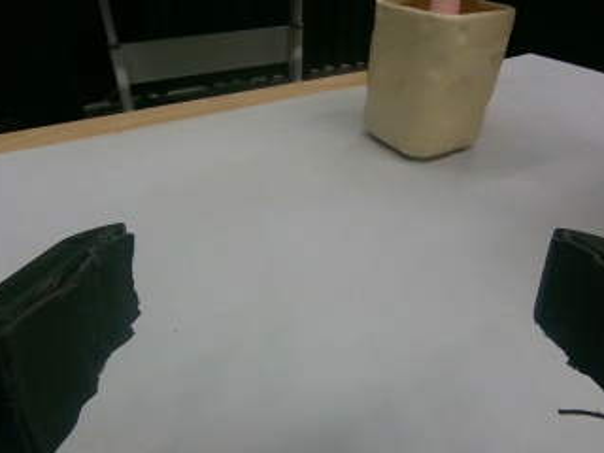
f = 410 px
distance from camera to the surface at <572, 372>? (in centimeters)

Looks like 18.6 centimeters.

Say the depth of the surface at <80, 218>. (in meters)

0.270 meters, roughly.

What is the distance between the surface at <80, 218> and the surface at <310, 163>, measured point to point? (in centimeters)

Best guess: 17.4 centimeters.

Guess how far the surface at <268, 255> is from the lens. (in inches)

It's about 9.7 inches away.

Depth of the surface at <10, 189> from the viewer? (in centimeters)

29.4 centimeters from the camera.

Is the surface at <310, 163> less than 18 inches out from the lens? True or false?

True.

